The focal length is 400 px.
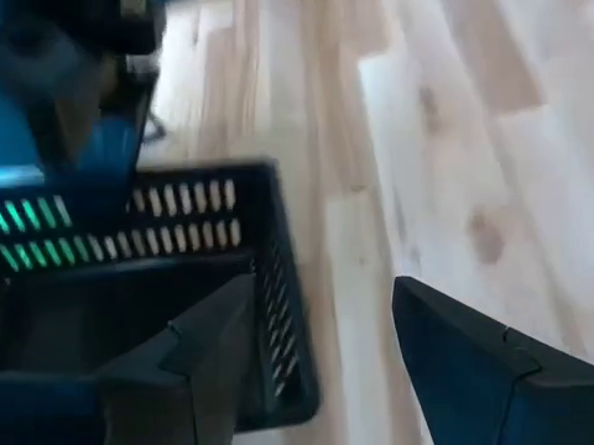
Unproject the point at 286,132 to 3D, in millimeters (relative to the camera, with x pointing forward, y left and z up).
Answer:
(372, 10, 83)

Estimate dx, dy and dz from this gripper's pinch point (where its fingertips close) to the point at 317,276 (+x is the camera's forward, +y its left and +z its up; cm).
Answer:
(19.1, -0.6, -2.0)

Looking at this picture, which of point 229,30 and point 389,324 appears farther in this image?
point 229,30

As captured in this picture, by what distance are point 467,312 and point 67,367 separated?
0.274m

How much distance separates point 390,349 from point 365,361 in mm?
18

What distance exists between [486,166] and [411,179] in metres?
0.055

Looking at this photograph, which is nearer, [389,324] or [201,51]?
[389,324]

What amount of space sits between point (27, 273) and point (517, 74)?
41.1cm

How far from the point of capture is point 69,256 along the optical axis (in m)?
0.289

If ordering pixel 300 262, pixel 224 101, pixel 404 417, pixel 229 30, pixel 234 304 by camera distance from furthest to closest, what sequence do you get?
pixel 229 30 → pixel 224 101 → pixel 300 262 → pixel 404 417 → pixel 234 304

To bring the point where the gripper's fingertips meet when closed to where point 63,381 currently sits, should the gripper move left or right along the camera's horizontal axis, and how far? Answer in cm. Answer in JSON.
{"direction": "left", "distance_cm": 2.9}

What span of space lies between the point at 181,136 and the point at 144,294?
7.62 inches

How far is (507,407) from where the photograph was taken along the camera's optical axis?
0.060m

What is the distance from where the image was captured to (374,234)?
30.1 cm

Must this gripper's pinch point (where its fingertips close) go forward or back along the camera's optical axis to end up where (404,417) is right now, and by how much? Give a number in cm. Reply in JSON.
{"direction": "forward", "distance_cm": 13.3}

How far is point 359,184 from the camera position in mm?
324

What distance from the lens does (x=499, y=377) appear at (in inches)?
2.44

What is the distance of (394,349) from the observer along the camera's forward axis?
261 mm

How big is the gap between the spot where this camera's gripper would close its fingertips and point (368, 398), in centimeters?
17.4

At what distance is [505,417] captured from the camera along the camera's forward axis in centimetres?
6.1

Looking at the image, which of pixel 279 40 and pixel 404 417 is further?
pixel 279 40

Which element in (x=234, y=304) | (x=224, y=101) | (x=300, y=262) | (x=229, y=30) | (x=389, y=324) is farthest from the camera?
(x=229, y=30)

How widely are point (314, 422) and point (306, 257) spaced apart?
0.378 feet

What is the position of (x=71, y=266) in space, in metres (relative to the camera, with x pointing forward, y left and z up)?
(0.294, 0.167, -0.033)

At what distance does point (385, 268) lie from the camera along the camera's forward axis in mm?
287

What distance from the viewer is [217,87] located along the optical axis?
1.419 ft

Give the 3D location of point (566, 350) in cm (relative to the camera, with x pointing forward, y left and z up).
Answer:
(23.1, -15.7, -7.5)
